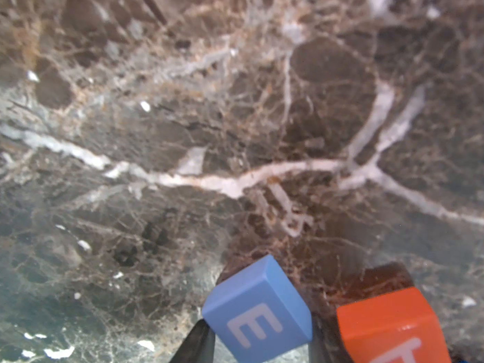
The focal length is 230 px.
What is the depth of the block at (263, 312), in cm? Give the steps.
True span: about 3.2 cm
Edge pixels: (222, 340), (296, 291)
Span in pixels = sqrt((296 - 222)^2 + (340 - 291)^2) = 89 px
Distance = focal length * true span / span in pixels = 230 * 3.2 / 89 = 8.3 cm
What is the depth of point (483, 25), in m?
0.063
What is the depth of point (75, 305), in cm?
11.8
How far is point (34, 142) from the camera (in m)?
0.096
